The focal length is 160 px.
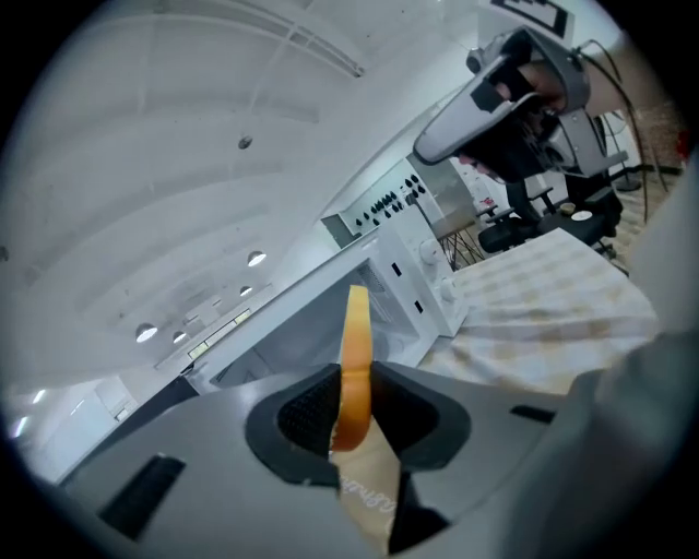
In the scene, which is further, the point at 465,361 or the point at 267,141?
the point at 267,141

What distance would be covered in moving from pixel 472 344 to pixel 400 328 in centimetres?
13.5

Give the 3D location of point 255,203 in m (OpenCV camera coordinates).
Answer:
(-2.532, -1.973, 3.706)

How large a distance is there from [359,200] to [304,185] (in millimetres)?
1928

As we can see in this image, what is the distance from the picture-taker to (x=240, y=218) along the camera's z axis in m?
3.764

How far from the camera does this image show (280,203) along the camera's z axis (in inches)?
163.61

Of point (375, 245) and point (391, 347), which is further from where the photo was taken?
point (391, 347)

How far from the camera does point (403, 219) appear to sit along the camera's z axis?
24.5 centimetres

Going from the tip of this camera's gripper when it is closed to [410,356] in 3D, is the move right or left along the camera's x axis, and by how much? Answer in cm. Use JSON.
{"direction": "right", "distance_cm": 9.2}

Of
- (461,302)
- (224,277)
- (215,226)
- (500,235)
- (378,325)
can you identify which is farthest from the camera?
(224,277)

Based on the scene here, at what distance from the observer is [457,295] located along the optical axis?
25.3cm

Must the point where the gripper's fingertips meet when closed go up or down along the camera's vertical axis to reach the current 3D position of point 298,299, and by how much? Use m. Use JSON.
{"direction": "up", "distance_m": 0.027}

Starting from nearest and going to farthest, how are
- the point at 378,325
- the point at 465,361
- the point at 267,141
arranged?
the point at 465,361 → the point at 378,325 → the point at 267,141

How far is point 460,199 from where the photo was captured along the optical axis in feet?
10.423

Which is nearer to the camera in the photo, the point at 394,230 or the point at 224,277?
the point at 394,230

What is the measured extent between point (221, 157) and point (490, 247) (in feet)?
13.110

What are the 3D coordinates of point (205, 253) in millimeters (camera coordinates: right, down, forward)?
(-4060, -703, 3656)

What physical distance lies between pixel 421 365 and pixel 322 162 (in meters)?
3.836

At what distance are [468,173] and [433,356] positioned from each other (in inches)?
152.34

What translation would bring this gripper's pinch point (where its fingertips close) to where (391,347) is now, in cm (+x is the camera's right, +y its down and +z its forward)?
(7.2, 8.6, 20.5)

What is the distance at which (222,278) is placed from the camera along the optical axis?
16.726ft

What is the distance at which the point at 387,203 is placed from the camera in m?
4.428

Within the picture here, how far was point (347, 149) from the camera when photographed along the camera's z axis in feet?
8.599

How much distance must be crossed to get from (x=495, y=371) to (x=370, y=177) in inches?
191.24

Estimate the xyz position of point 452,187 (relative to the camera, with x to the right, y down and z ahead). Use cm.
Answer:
(232.4, -213.3, 317.5)

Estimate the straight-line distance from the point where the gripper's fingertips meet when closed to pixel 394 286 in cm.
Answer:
16.8

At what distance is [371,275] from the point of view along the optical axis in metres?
0.280
